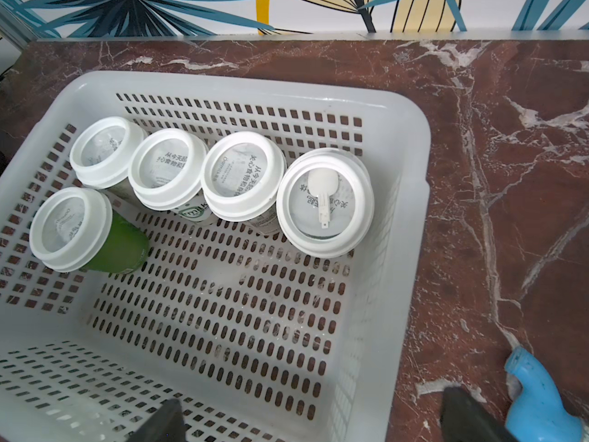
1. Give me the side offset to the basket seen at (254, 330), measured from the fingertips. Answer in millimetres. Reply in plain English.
That's 54 mm to the left.
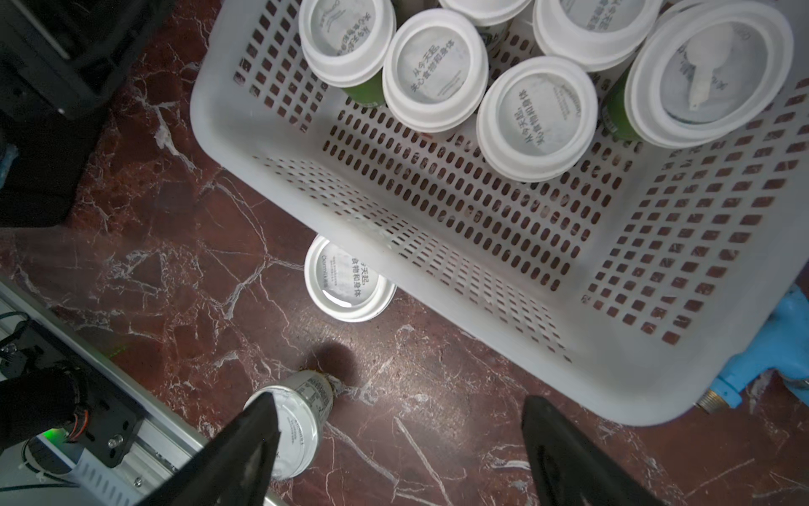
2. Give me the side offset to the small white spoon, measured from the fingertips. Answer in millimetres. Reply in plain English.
That's 179 mm to the right.
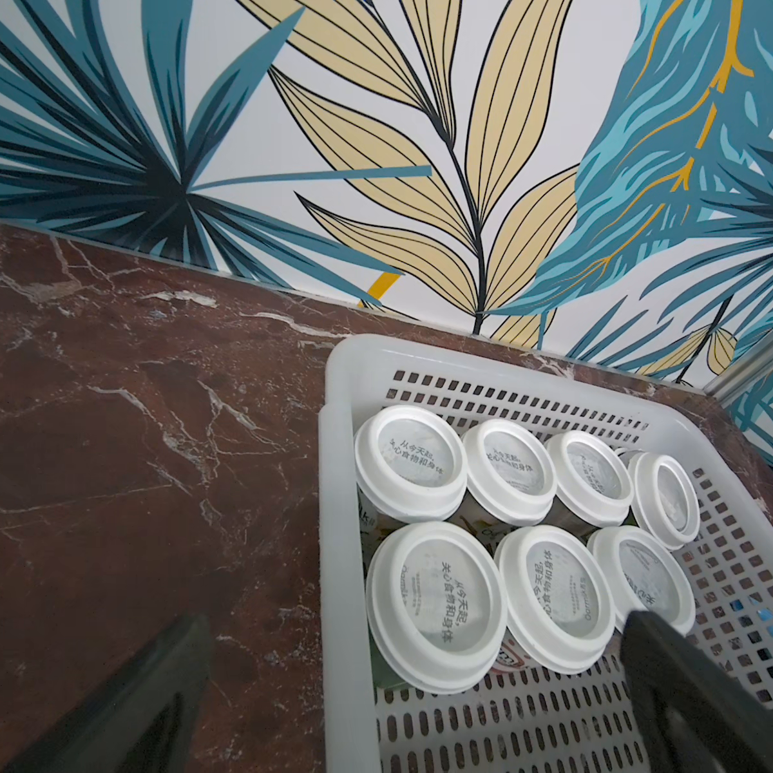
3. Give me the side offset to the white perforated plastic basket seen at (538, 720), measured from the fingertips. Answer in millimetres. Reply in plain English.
That's 76 mm to the right.
